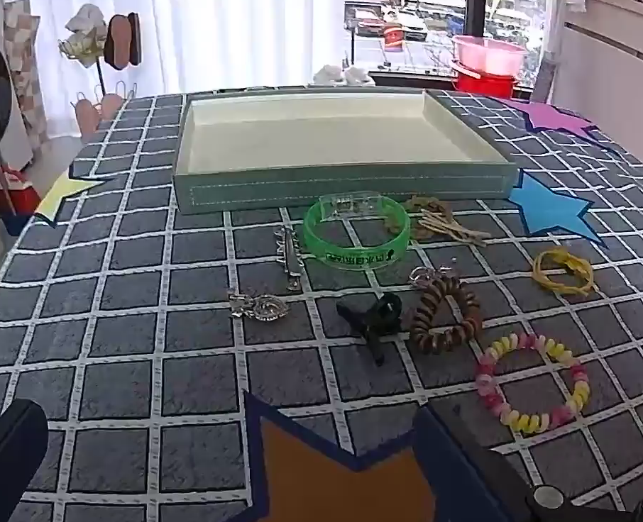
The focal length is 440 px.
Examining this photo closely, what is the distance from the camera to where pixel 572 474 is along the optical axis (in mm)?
170

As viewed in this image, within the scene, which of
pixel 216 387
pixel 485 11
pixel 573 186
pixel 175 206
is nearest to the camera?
pixel 216 387

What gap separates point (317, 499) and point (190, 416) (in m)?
0.070

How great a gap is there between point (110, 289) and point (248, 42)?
183.1 centimetres

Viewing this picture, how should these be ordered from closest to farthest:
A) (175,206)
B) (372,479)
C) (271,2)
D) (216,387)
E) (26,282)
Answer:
(372,479) < (216,387) < (26,282) < (175,206) < (271,2)

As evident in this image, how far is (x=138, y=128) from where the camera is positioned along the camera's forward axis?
0.469 metres

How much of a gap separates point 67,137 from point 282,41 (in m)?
1.156

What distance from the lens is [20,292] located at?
243 millimetres

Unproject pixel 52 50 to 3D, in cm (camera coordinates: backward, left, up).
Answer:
(-161.2, 121.4, 103.2)

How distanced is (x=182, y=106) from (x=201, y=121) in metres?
0.086

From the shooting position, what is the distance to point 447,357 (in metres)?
0.227

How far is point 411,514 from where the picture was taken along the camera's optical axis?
157 mm

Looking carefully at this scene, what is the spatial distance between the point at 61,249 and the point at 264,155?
20.5 cm

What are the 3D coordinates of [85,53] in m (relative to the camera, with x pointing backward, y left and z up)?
(-1.554, 0.979, 0.933)

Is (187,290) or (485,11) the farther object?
(485,11)

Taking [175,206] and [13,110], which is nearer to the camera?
[175,206]

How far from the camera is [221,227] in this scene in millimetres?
310

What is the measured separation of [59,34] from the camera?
1.580 m

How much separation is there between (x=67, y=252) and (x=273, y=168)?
6.50 inches

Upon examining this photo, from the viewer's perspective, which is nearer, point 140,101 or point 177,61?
point 140,101

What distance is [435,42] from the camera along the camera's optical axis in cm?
205.5

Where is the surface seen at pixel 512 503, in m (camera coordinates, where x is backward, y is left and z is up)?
(-0.068, -0.039, -0.044)

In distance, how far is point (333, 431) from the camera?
18.7 cm
